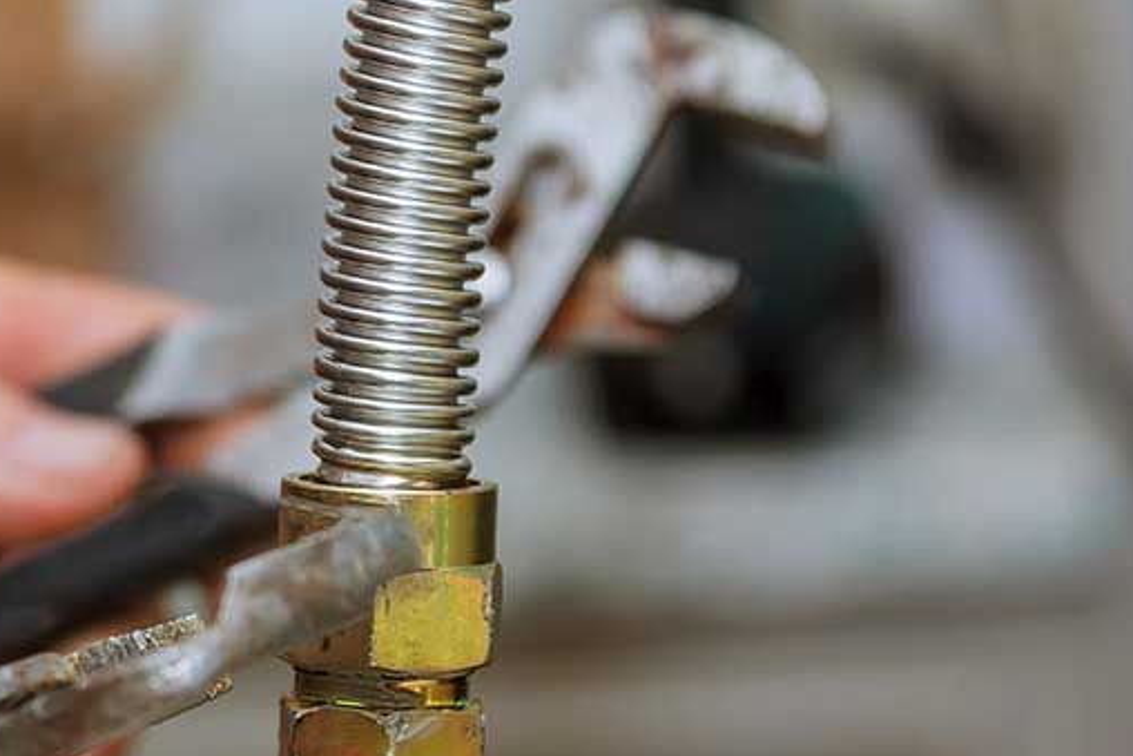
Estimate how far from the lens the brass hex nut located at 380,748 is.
604 mm
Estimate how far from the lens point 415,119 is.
599 mm
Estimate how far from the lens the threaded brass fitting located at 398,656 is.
605 mm
